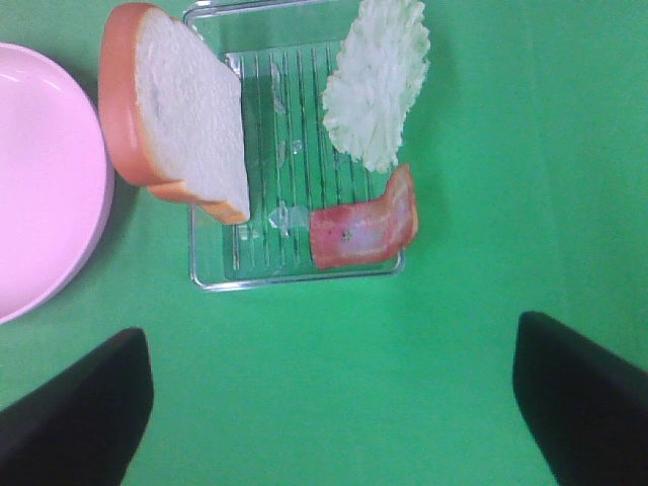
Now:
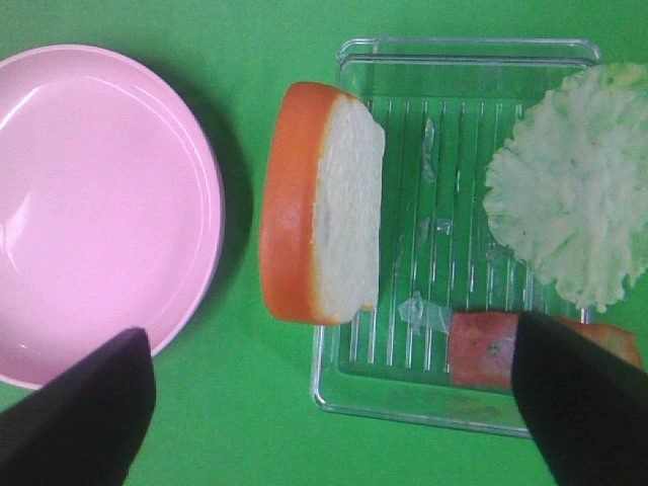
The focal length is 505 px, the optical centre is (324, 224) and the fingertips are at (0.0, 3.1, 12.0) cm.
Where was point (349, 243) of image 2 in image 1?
[191, 132]
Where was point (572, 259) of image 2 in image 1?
[379, 138]
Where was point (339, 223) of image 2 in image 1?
[172, 106]
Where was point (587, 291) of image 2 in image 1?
[387, 154]
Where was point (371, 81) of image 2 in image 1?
[222, 40]
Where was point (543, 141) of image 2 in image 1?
[352, 60]
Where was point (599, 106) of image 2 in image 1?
[377, 18]
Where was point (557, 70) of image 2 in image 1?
[355, 4]
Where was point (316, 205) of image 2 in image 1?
[138, 77]
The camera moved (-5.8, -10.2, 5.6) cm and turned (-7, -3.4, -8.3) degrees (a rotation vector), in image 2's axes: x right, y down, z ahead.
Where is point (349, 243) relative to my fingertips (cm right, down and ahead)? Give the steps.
Same point in image 1: (191, 132)
Lens distortion: small
Corrected for the turn = (191, 132) rotated by (7, 3.4, 8.3) degrees = (238, 52)
Shift in y = 52 - 243 = -191 px
Pixels from centre = 52 - 224 = -172 px
Depth = (focal length × move down - pixels from centre × move ahead) / shift = (505 × (-10.2) - (-172) × 5.6) / (-191) = (-5151 - (-963.2)) / (-191) = -4187.8 / (-191) = 21.9 cm
Right of the camera = (x - centre x) × depth / focal length = (349 - 324) × 21.9 / 505 = 1.1 cm
Down from the camera = (y - centre y) × depth / focal length = (243 - 224) × 21.9 / 505 = 0.8 cm
From the fingertips = (right, down, depth) - fingertips = (1.1, 0.8, 21.9) - (0.0, 3.1, 12.0) = (1.1, -2.3, 9.9) cm
Would the fingertips close on that exact spot? no
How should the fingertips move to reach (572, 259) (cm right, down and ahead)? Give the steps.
Same point in image 1: (379, 138)
Lens distortion: small
Corrected for the turn = (379, 138) rotated by (7, 3.4, 8.3) degrees = (428, 83)
Shift in y = 83 - 259 = -176 px
Pixels from centre = 83 - 224 = -141 px
Depth = (focal length × move down - pixels from centre × move ahead) / shift = (505 × (-10.2) - (-141) × 5.6) / (-176) = (-5151 - (-789.6)) / (-176) = -4361.4 / (-176) = 24.8 cm
Right of the camera = (x - centre x) × depth / focal length = (572 - 324) × 24.8 / 505 = 12.2 cm
Down from the camera = (y - centre y) × depth / focal length = (259 - 224) × 24.8 / 505 = 1.7 cm
From the fingertips = (right, down, depth) - fingertips = (12.2, 1.7, 24.8) - (0.0, 3.1, 12.0) = (12.2, -1.4, 12.8) cm
Would the fingertips close on that exact spot? no
